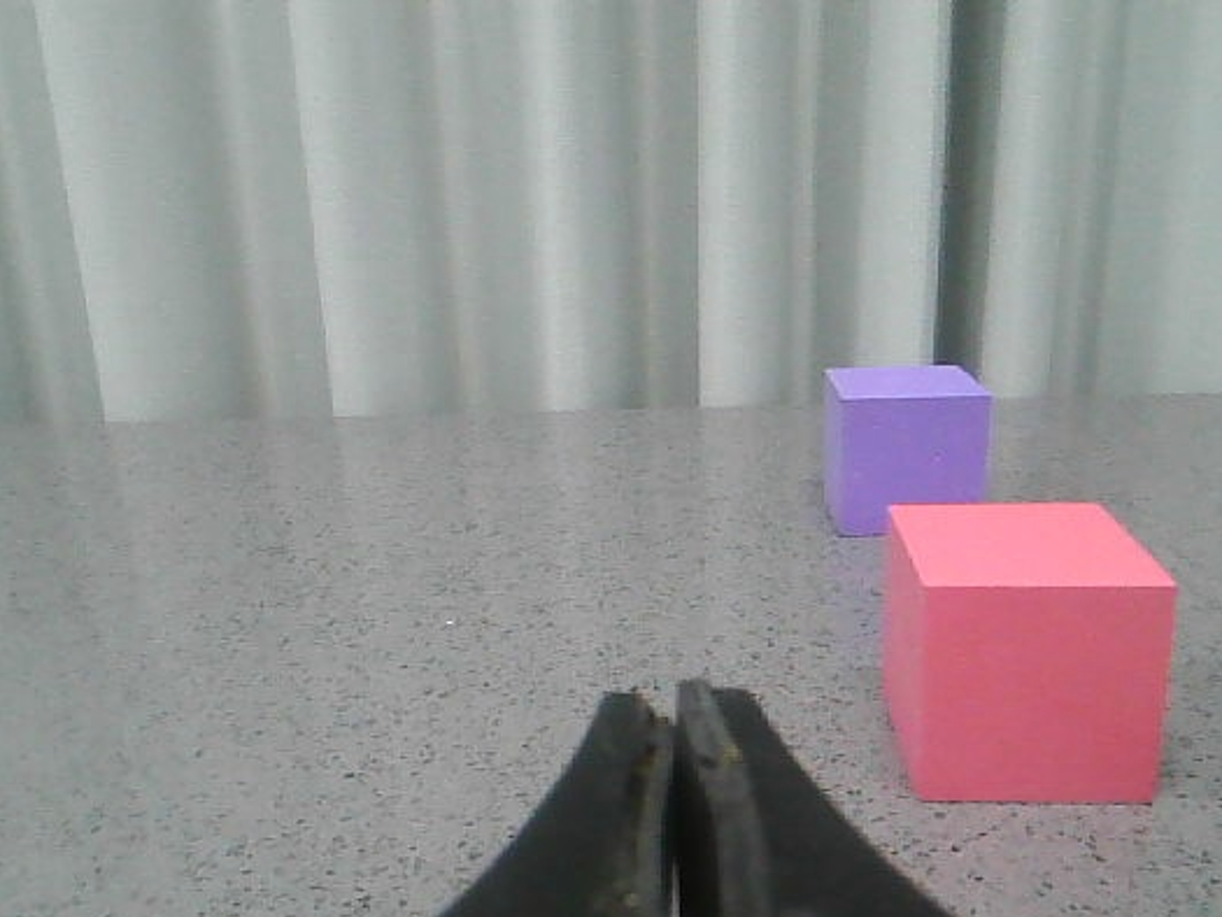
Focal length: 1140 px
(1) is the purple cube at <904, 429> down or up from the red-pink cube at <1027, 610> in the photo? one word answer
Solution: Up.
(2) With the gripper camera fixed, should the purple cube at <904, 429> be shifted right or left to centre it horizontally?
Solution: Left.
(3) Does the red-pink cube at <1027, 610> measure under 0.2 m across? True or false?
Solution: True.
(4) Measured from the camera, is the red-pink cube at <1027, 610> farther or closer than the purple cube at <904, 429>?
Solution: Closer.
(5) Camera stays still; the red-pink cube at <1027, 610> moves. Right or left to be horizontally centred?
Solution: Left.
